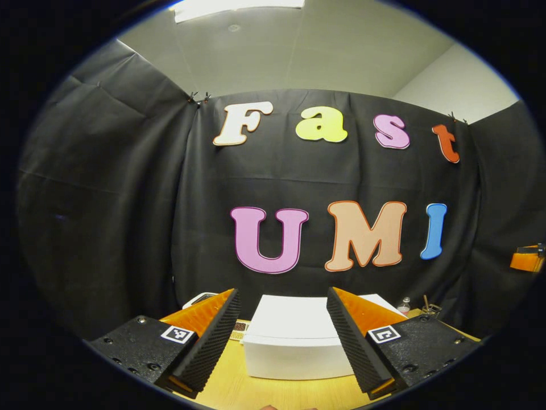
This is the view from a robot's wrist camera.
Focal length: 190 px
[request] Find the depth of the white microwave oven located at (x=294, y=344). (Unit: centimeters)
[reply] 26.7 centimeters
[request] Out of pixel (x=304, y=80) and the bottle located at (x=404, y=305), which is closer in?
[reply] the bottle located at (x=404, y=305)
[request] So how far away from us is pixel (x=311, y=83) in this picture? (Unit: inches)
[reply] 52.1 inches
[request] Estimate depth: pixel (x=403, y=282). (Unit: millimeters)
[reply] 561 millimeters
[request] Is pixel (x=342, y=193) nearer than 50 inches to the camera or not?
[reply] yep
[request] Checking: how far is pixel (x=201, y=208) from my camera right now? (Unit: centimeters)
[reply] 72.8 centimeters
